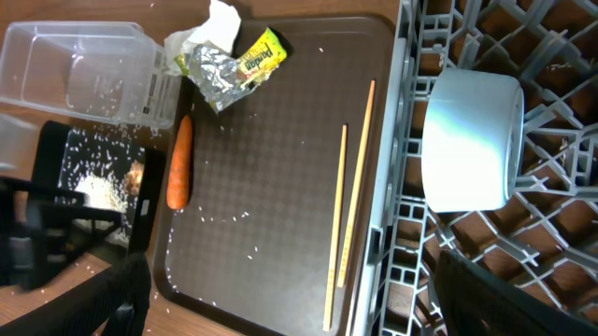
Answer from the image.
<question>From where the camera is, is the point at <388, 48> the more distant one compared to the pale cup @ <471, 140>? Return JSON.</question>
<answer>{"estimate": true}</answer>
<question>What's the camera depth reading for the point at <60, 227>, in cm? Return JSON.</question>
<answer>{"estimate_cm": 24.0}</answer>
<question>How much greater is the camera distance to the point at <90, 47> than to the point at <331, 301>, in cm? Return JSON.</question>
<answer>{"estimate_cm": 19.5}</answer>
<question>does the point at <434, 54> exceed 20 cm in distance from the camera
Return JSON.</question>
<answer>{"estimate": true}</answer>
<question>does the camera sit more than 60 cm from the point at <383, 280>
Return JSON.</question>
<answer>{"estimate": false}</answer>
<question>Give me the direct distance from the pale cup @ <471, 140> to the point at <434, 54>. (Unit: cm) Return JSON.</question>
<answer>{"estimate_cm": 17.0}</answer>
